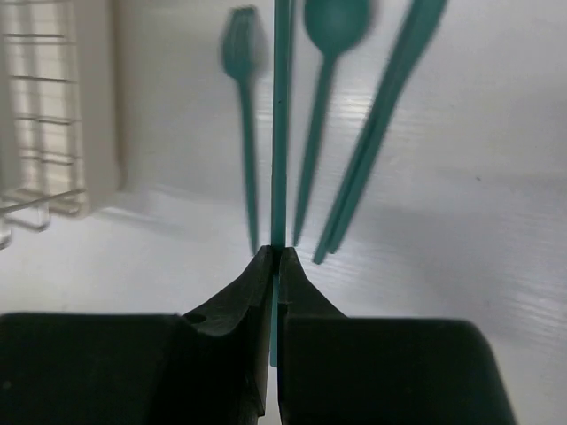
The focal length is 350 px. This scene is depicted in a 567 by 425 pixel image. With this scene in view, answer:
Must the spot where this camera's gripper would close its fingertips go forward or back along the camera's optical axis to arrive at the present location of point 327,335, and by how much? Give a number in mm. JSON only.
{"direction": "back", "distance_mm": 117}

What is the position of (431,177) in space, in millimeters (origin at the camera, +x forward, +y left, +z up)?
(211, -86, 20)

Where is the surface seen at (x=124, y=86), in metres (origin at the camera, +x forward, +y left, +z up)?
(0.286, 0.139, 0.103)

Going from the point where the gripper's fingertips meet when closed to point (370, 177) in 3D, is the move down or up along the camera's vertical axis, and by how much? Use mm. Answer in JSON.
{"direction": "up", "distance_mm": 40}

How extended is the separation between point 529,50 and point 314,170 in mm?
136

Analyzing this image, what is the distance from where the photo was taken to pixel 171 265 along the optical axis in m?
0.31

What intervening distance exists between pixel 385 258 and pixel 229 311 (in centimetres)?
17.4

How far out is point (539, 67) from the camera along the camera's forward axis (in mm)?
179

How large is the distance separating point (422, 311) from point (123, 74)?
0.29m

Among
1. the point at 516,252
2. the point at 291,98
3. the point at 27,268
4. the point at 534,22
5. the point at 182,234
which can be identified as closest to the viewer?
the point at 534,22

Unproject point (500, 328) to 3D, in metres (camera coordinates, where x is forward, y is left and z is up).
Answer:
(0.216, -0.132, -0.075)

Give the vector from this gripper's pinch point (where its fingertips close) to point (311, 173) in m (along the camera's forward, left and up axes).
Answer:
(0.090, -0.020, 0.044)

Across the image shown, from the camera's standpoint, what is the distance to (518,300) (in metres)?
0.21

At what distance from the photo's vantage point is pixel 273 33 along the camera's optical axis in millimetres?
228

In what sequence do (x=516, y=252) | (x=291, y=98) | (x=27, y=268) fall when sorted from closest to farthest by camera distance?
1. (x=516, y=252)
2. (x=291, y=98)
3. (x=27, y=268)

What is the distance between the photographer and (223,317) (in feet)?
0.24

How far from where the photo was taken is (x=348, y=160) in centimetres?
22.9

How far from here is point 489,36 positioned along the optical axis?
7.24 inches

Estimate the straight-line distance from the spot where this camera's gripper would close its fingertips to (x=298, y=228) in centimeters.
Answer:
10.6

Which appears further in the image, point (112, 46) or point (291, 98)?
point (112, 46)

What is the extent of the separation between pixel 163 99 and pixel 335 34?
5.75 inches

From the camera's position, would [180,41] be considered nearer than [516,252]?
No

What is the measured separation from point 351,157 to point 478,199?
0.264ft

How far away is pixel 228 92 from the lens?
251 mm

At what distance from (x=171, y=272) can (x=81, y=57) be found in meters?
0.18

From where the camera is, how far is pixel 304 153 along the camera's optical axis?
0.778 feet
